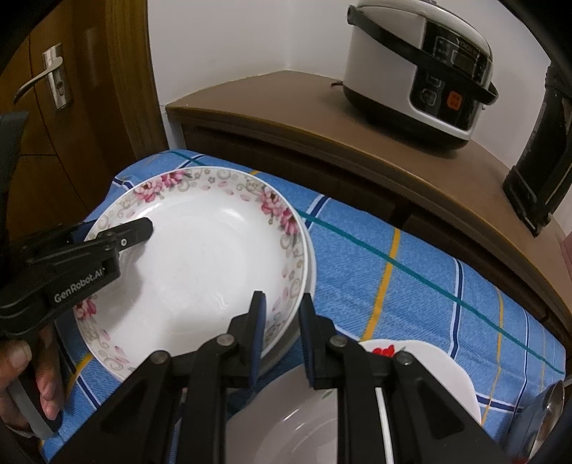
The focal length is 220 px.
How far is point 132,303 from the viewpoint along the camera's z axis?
0.438 feet

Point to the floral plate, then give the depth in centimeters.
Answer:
(200, 264), 15.8 centimeters

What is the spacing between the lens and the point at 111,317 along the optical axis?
119 mm

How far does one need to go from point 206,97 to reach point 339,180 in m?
0.255

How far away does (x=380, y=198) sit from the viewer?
0.216 meters

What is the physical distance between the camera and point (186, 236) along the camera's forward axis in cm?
16.8

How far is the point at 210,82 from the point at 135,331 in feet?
1.359

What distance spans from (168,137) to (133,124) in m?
0.080

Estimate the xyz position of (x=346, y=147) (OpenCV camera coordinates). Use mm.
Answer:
(67, -95, 194)

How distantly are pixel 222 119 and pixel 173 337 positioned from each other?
0.253 meters

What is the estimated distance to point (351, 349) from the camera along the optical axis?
7.0cm

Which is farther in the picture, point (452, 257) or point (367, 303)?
point (452, 257)

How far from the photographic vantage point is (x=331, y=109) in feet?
0.845

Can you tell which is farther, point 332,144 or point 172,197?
point 332,144

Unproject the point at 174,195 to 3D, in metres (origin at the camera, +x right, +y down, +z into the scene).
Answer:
(-0.095, -0.044, 0.179)

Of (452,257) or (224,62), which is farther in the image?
(224,62)

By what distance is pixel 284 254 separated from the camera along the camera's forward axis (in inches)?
5.84

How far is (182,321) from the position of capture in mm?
135
